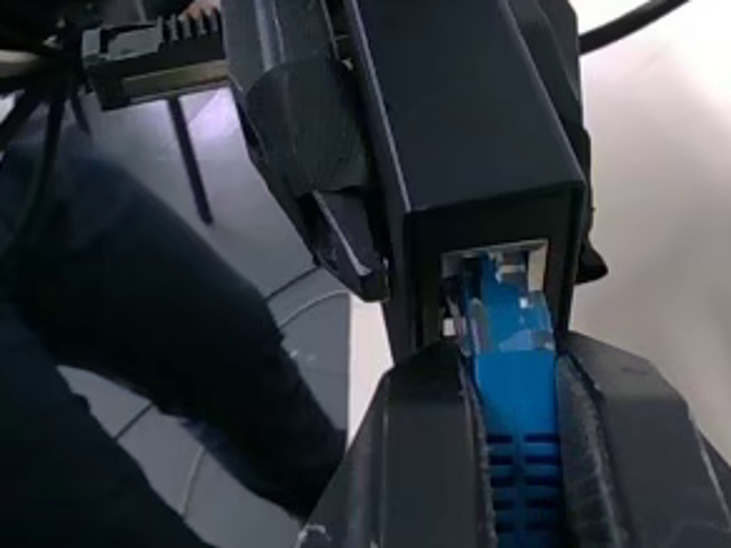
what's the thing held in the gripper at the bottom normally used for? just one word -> networking
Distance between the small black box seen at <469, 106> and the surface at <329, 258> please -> 26 mm
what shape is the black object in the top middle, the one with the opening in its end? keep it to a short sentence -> it's a long rectangular block.
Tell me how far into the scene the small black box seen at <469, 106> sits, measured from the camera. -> 104 mm
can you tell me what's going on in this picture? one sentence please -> a dark gripper is holding a blue network cable plug at the port of a black box, which another gripper seems to be holding, with someone's dark-clothed legs in the background.
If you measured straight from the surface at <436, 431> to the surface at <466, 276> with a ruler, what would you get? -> 30 mm
